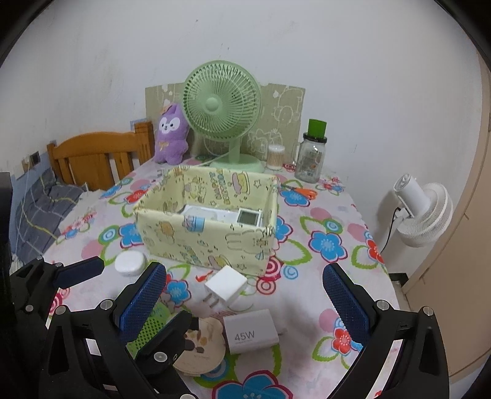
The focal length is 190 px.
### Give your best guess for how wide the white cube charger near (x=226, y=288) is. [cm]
4.2 centimetres wide.

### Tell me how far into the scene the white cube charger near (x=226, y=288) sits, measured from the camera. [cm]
Close to 22.6 centimetres.

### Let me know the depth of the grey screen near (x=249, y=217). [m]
Roughly 0.342 metres from the viewpoint.

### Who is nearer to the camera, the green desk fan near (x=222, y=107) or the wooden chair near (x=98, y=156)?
The green desk fan is nearer the lens.

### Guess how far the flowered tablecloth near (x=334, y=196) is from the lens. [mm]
Its depth is about 482 millimetres.

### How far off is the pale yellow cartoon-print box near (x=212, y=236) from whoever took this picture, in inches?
Roughly 8.9 inches from the viewpoint.

